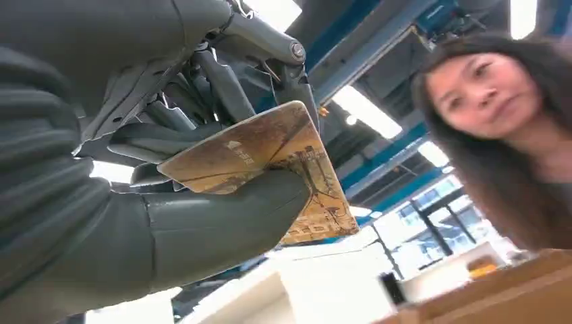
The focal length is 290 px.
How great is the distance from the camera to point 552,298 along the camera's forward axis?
14.4 cm

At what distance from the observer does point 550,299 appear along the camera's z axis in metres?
0.144

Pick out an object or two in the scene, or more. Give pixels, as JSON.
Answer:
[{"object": "gold patterned card", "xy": [270, 163]}]
